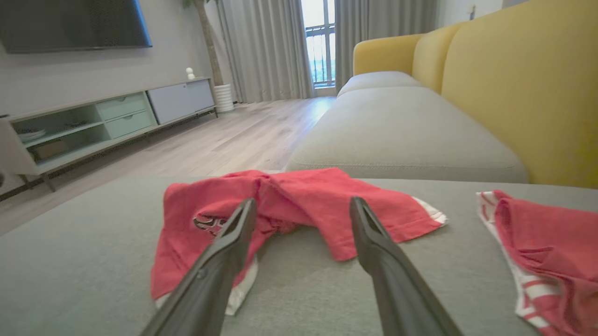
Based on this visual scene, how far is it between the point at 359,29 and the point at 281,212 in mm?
3563

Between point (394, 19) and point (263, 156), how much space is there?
269.2cm

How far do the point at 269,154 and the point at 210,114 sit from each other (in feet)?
6.833

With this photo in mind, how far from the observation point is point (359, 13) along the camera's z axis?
2.906 meters

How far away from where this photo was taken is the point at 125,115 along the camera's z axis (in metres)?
1.878

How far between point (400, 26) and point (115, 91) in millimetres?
3299

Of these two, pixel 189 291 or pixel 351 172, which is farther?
pixel 351 172

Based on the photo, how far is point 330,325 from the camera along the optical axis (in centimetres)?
17.8

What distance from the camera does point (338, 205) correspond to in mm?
238

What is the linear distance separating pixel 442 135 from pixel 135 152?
2354 millimetres

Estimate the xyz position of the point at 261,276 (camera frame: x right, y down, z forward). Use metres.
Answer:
(-0.038, 0.088, 0.226)

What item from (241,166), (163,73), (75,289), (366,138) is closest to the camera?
(75,289)

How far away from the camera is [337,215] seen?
236 millimetres

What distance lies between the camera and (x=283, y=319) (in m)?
0.186

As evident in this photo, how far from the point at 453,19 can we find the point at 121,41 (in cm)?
305.3

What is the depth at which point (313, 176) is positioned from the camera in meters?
0.311

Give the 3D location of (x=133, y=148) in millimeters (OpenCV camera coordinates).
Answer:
(-1608, -375, 2191)

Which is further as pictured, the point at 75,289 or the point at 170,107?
the point at 170,107

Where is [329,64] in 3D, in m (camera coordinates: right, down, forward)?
(0.443, -1.852, 3.446)

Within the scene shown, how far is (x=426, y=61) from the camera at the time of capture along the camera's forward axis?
1.608m

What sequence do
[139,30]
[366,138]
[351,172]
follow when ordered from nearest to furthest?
1. [351,172]
2. [366,138]
3. [139,30]

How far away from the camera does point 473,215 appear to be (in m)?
0.274

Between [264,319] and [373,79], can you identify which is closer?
[264,319]
